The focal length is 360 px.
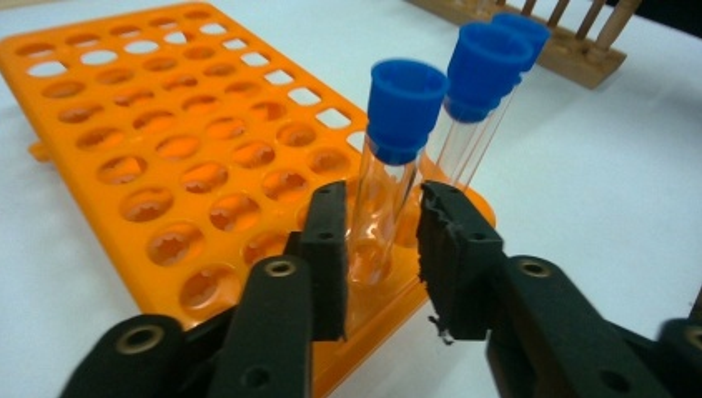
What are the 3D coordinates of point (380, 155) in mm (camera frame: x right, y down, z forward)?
(6, -9, 73)

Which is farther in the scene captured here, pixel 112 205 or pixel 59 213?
pixel 59 213

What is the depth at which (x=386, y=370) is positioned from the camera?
5.79 inches

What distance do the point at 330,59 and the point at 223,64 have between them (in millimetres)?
130

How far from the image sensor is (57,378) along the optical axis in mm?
134

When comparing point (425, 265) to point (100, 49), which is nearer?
point (425, 265)

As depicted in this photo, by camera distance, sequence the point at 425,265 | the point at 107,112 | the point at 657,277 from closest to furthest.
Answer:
the point at 425,265 < the point at 107,112 < the point at 657,277

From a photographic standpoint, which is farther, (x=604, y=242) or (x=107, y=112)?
(x=604, y=242)

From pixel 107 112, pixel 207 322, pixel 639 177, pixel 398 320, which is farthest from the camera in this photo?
pixel 639 177

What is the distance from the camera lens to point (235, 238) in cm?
12.4

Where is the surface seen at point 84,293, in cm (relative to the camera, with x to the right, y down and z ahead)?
(-11.6, 4.1, 15.6)

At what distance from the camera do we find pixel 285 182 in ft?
0.484

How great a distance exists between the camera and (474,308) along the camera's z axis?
0.253 ft

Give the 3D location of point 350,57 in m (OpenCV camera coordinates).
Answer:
(-0.001, -0.124, 0.316)

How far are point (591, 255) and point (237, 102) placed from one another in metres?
0.205

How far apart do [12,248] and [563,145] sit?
332 mm

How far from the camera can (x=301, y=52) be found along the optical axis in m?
0.313

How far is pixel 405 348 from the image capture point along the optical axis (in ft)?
0.505

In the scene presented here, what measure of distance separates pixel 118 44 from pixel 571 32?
398mm

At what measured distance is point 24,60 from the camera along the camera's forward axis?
181 millimetres

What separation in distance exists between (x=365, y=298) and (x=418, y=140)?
65 mm

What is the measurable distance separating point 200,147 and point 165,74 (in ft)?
0.205

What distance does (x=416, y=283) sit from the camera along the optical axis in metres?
0.122
